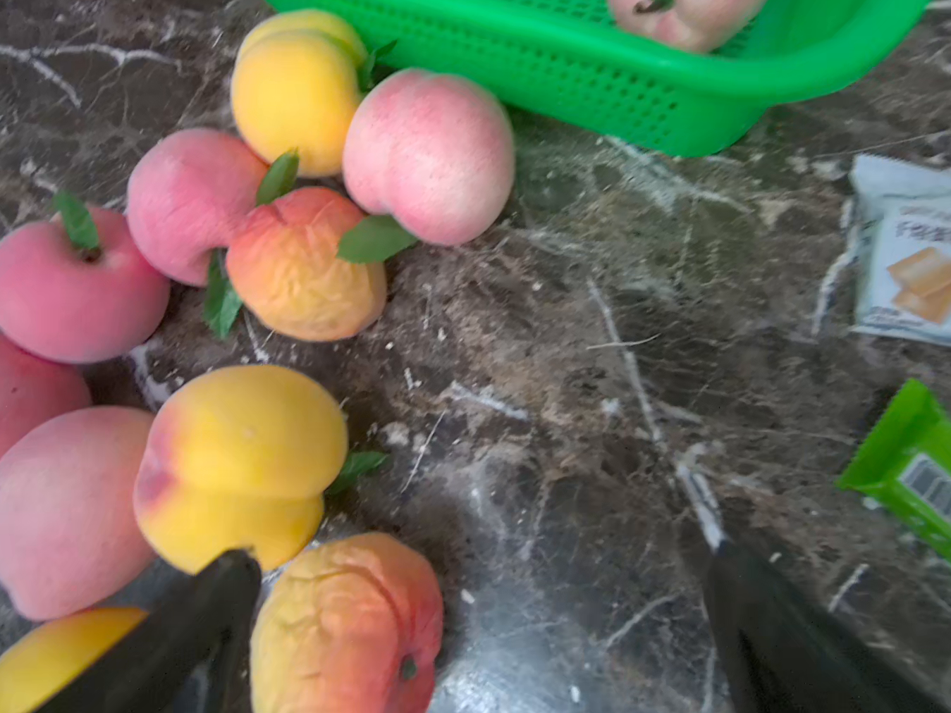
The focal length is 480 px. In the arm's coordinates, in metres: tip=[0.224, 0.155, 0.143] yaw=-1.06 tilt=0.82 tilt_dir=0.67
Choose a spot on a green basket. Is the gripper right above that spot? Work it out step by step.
Green basket: at (500, 17)
Going straight down, the gripper lands at: (538, 518)
Gap right in the image: about -0.002 m
Gap up in the image: about 0.172 m
Image right, in the arm's axes = (cos(yaw), sin(yaw)) = (cos(-1.06), sin(-1.06)) = (0.489, -0.872)
Image up, in the arm's axes = (-sin(yaw), cos(yaw)) = (0.872, 0.489)
Move = gap right * image right + gap up * image up = -0.002 * (0.489, -0.872) + 0.172 * (0.872, 0.489) = (0.149, 0.086) m
New position = tip + move = (0.224, 0.155) + (0.149, 0.086) = (0.373, 0.241) m
Distance to move = sqrt(0.149^2 + 0.086^2) = 0.172 m
Lined up (within 0.02 m)? 0.172 >= 0.02, so no
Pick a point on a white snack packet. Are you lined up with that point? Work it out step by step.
White snack packet: at (918, 208)
Going straight down, the gripper lands at: (538, 518)
Gap right in the image: about 0.178 m
Gap up in the image: about 0.125 m
Image right, in the arm's axes = (cos(yaw), sin(yaw)) = (cos(-1.06), sin(-1.06)) = (0.489, -0.872)
Image up, in the arm's axes = (-sin(yaw), cos(yaw)) = (0.872, 0.489)
Move = gap right * image right + gap up * image up = 0.178 * (0.489, -0.872) + 0.125 * (0.872, 0.489) = (0.196, -0.094) m
New position = tip + move = (0.224, 0.155) + (0.196, -0.094) = (0.420, 0.061) m
Distance to move = sqrt(0.196^2 + (-0.094)^2) = 0.217 m
Lined up (within 0.02 m)? 0.217 >= 0.02, so no
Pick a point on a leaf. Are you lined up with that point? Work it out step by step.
Leaf: at (378, 237)
Going straight down, the gripper lands at: (538, 518)
Gap right in the image: about -0.067 m
Gap up in the image: about 0.114 m
Image right, in the arm's axes = (cos(yaw), sin(yaw)) = (cos(-1.06), sin(-1.06)) = (0.489, -0.872)
Image up, in the arm's axes = (-sin(yaw), cos(yaw)) = (0.872, 0.489)
Move = gap right * image right + gap up * image up = -0.067 * (0.489, -0.872) + 0.114 * (0.872, 0.489) = (0.067, 0.114) m
New position = tip + move = (0.224, 0.155) + (0.067, 0.114) = (0.291, 0.269) m
Distance to move = sqrt(0.067^2 + 0.114^2) = 0.132 m
Lined up (within 0.02 m)? 0.132 >= 0.02, so no
